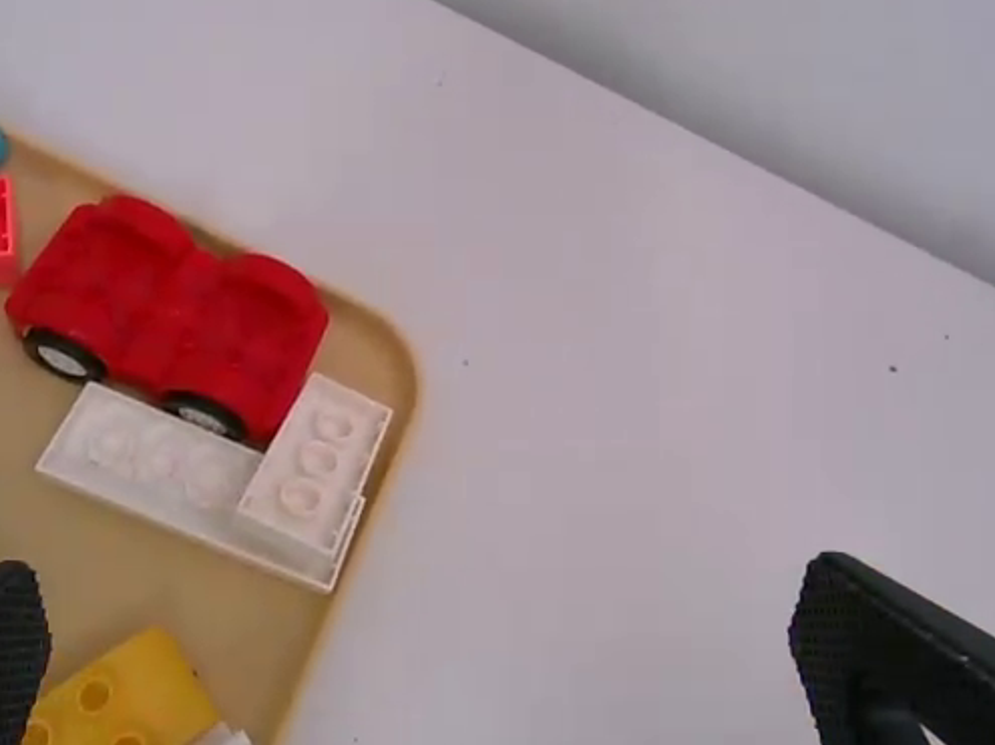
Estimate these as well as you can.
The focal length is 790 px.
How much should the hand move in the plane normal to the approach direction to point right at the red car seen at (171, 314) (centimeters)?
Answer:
left 8.2 cm; down 3.9 cm
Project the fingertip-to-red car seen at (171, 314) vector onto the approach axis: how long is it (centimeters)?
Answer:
16.1 cm
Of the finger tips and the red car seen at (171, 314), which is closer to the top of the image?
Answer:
the red car seen at (171, 314)
